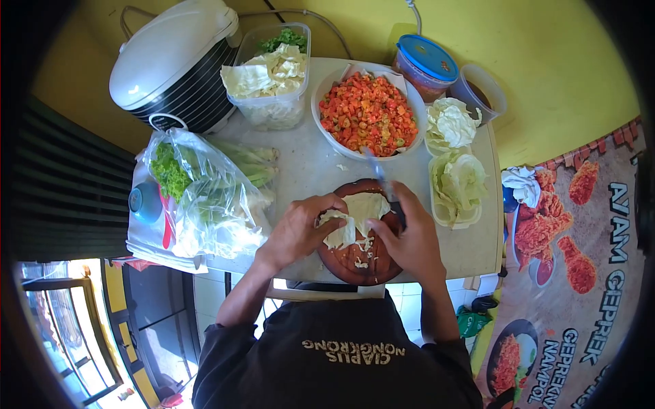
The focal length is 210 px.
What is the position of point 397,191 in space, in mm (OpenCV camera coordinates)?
(98, -15, 302)

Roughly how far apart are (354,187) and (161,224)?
16.80 inches

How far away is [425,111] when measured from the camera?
35.6 centimetres

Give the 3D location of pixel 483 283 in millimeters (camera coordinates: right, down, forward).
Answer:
(1056, 572, 1093)

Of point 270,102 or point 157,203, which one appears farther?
point 157,203

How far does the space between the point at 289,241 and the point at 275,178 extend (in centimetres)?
13.8

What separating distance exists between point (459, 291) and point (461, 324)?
264 millimetres

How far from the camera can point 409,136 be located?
0.371 metres

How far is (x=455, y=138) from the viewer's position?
32.8 centimetres

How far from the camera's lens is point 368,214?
0.349 meters

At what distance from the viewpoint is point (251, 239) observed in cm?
31.9

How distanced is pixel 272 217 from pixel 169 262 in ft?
0.871

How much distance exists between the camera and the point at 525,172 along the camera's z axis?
896 mm

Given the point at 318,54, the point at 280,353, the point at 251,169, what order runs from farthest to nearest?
the point at 318,54 > the point at 251,169 > the point at 280,353

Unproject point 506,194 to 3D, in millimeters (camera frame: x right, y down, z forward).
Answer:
(1175, -49, 1043)

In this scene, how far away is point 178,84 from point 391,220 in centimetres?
41.7

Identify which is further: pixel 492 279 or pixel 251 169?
pixel 492 279

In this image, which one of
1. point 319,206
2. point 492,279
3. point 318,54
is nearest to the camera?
point 319,206

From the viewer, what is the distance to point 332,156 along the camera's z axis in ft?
1.301

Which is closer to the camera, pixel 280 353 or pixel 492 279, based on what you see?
pixel 280 353

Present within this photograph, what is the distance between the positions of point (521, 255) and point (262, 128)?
5.568 ft

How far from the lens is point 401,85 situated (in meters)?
0.369

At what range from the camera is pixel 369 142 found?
35.9 cm
